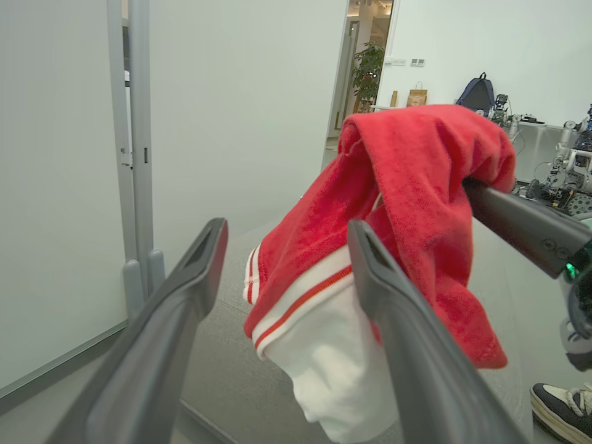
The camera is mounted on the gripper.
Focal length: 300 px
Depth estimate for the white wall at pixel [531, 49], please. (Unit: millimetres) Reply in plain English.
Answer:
The camera is separated from the white wall at pixel [531, 49] by 3012 mm.
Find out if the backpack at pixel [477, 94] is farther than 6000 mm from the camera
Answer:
no
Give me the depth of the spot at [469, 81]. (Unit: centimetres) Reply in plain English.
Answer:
Looking through the camera, the spot at [469, 81] is about 336.9 cm away.
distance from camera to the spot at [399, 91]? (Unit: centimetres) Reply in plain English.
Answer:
The spot at [399, 91] has a depth from the camera of 382.8 cm.
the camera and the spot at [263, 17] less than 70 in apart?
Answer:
yes
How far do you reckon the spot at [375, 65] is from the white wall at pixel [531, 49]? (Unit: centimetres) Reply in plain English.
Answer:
In the real scene, the spot at [375, 65] and the white wall at pixel [531, 49] are separated by 175.6 cm, point to point.
